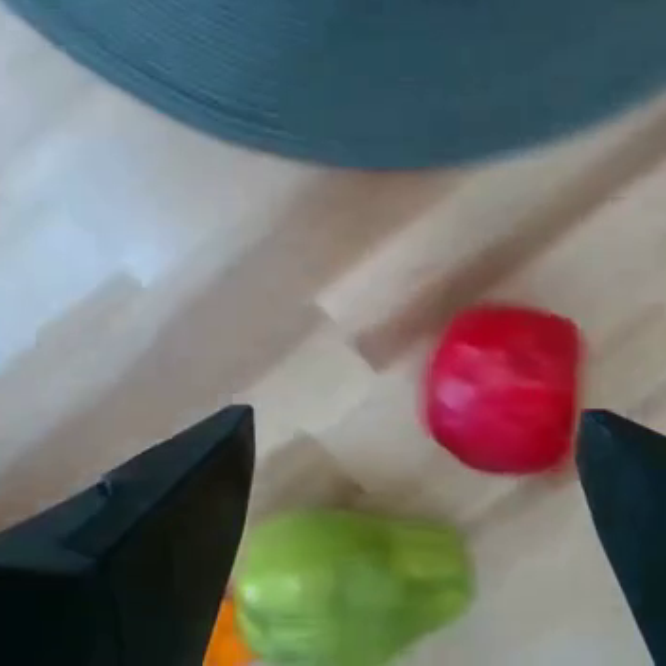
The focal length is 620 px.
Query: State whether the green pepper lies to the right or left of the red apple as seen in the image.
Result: left
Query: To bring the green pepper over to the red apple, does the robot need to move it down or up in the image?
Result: up
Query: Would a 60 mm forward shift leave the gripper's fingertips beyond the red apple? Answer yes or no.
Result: no
